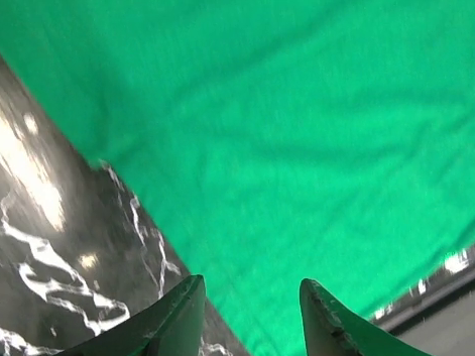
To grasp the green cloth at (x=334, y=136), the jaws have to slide right.
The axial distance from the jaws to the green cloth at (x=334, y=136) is 0.124 m.
